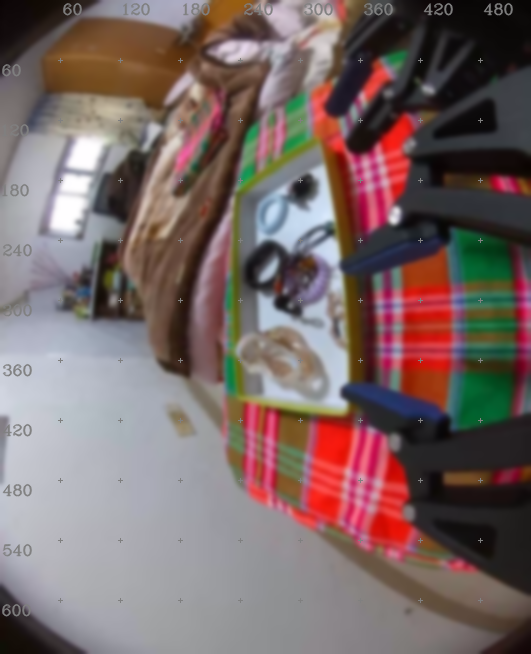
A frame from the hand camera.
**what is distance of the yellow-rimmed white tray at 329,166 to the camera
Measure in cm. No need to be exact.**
Close to 21 cm.

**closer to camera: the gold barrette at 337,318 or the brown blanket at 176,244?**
The nearer one is the gold barrette.

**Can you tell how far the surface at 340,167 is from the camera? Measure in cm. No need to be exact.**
Around 23 cm.

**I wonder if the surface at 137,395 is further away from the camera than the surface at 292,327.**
yes

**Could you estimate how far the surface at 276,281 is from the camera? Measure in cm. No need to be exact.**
Maybe 26 cm.

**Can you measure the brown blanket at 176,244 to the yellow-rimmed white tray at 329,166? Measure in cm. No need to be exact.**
Looks like 45 cm.

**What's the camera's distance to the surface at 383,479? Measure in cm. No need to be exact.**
Maybe 18 cm.

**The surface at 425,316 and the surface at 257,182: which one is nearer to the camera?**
The closer one is the surface at 425,316.

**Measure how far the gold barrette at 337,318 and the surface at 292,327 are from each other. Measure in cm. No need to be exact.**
The distance is about 6 cm.

